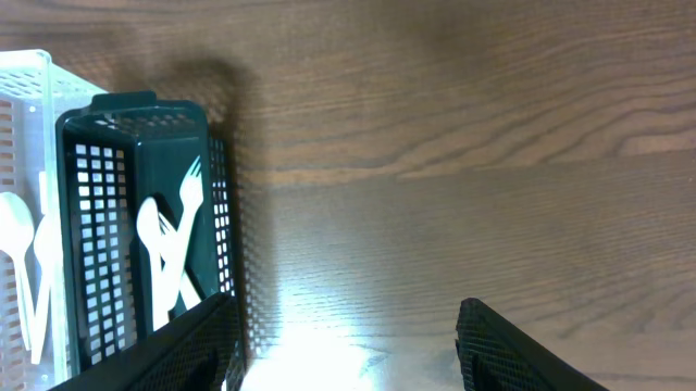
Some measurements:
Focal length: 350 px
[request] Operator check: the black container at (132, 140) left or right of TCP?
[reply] left
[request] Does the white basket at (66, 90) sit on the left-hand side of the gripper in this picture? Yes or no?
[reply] yes
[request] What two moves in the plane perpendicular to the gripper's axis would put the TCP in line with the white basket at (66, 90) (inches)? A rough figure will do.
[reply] 10 in left, 1 in up
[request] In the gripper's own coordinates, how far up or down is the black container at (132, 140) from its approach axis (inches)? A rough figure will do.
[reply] 1 in down
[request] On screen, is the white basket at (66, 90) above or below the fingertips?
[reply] above
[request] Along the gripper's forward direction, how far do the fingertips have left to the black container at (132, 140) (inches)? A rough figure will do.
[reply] 11 in
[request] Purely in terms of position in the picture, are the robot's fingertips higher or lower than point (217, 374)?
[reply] higher
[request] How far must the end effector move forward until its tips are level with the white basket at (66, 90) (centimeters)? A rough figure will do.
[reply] 24 cm
